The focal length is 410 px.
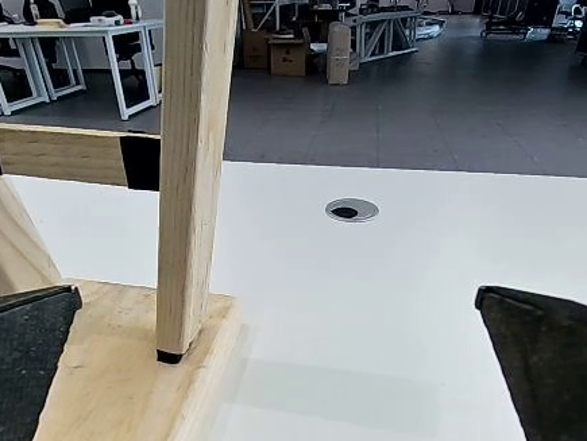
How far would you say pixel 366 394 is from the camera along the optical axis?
241 millimetres

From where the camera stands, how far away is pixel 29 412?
0.243 ft

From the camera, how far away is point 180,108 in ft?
0.503

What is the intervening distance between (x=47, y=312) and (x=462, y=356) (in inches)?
10.24

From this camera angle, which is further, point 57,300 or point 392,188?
point 392,188

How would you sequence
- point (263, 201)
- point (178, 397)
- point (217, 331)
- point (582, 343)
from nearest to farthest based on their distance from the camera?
1. point (582, 343)
2. point (178, 397)
3. point (217, 331)
4. point (263, 201)

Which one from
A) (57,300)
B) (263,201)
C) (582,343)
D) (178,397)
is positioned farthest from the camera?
(263,201)

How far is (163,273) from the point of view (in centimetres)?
19.7

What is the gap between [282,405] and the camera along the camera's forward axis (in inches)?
9.18

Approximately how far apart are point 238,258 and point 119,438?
0.212m

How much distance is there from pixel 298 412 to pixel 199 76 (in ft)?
0.605

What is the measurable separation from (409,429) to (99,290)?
22.9cm

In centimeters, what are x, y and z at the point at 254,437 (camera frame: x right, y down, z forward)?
(-2.2, 12.0, 21.3)

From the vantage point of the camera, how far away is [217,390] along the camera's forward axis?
24.2cm

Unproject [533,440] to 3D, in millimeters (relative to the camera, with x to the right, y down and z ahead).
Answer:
(44, 40, 72)

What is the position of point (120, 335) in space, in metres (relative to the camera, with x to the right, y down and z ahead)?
(-0.109, 0.072, 0.248)

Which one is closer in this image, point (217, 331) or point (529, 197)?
point (217, 331)

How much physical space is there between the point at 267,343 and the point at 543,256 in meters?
0.267

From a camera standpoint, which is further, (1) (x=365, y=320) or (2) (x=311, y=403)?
(1) (x=365, y=320)

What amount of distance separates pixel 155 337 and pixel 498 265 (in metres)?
0.296

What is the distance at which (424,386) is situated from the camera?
247 millimetres

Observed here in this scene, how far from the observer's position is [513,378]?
0.265ft

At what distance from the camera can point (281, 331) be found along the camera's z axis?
29.3 centimetres
